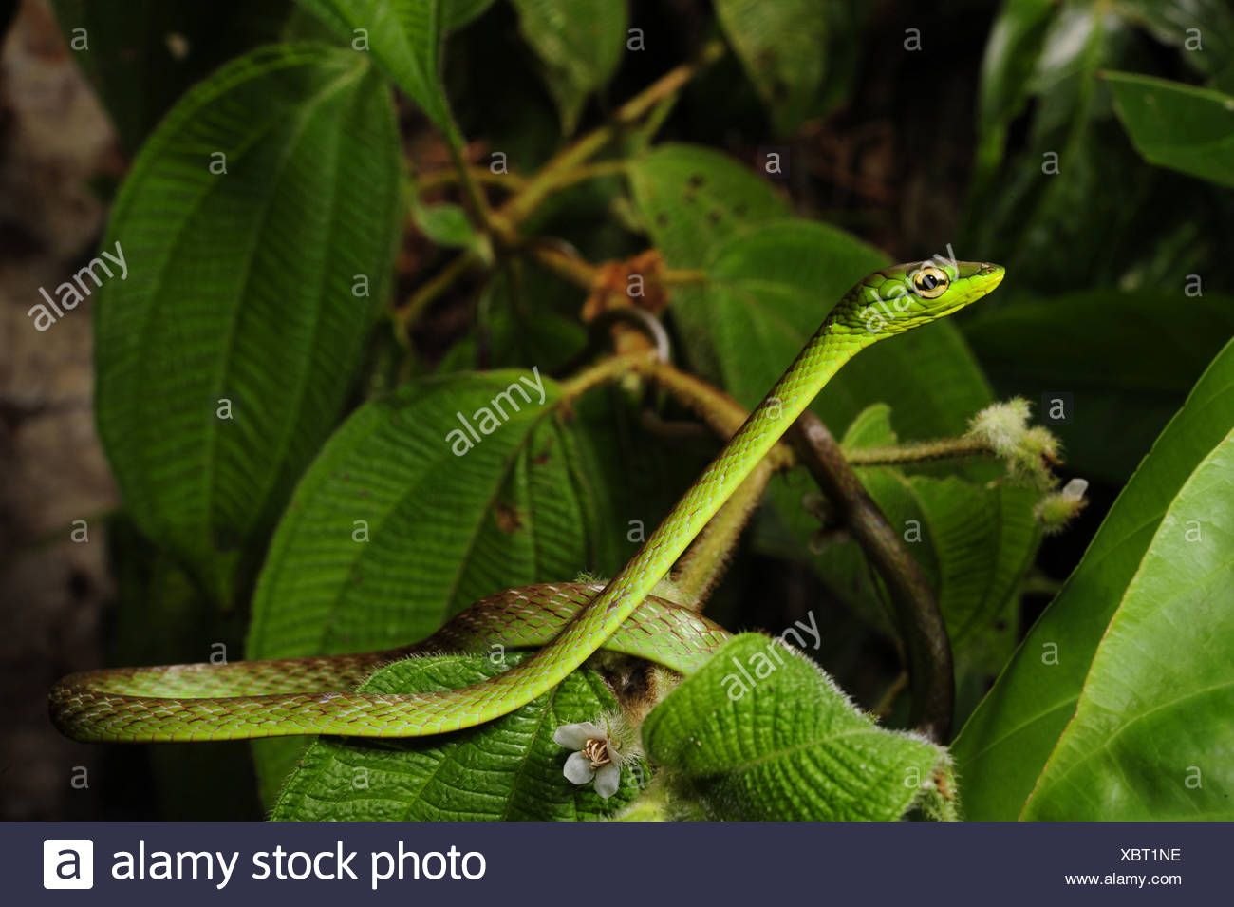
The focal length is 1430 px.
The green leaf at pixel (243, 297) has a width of 4.3 cm.
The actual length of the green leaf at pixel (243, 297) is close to 8.1 cm.
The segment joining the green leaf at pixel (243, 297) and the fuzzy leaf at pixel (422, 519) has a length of 4.9 cm.
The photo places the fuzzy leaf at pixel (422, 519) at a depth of 20.5 cm.
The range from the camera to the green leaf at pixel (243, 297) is 22.2 cm.
